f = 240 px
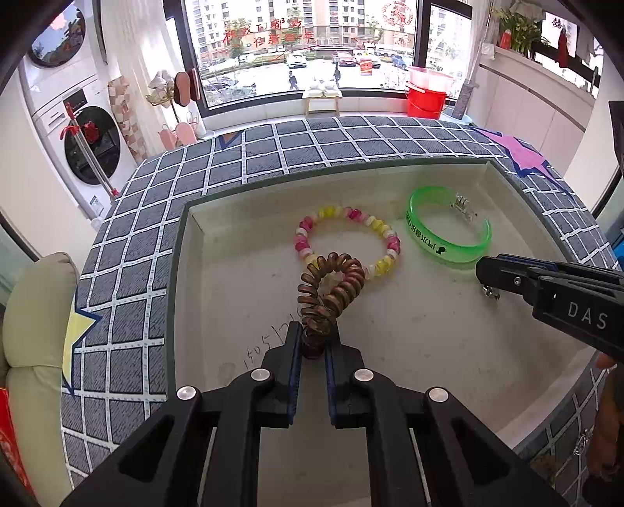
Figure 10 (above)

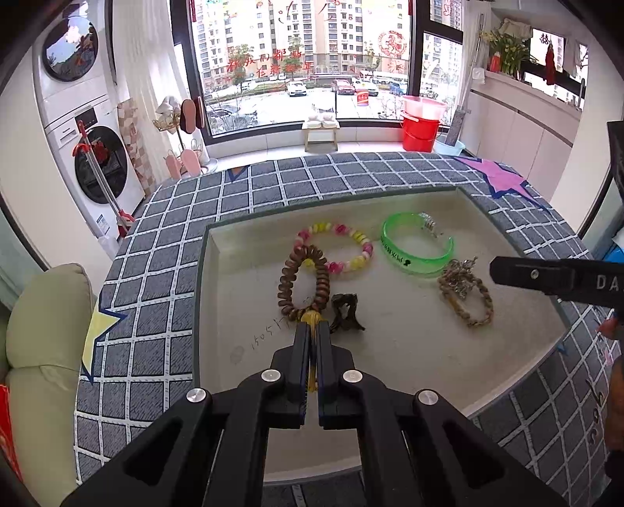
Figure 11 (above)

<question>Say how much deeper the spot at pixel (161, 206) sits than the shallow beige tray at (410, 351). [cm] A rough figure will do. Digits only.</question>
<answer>15</answer>
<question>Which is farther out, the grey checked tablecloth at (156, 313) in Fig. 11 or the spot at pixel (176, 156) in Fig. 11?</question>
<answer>spot at pixel (176, 156) in Fig. 11</answer>
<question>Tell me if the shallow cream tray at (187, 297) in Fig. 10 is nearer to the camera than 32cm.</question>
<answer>yes</answer>
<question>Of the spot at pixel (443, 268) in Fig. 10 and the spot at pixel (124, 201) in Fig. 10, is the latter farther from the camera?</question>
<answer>yes</answer>
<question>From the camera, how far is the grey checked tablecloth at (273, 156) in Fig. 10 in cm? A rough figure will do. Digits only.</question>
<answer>24</answer>
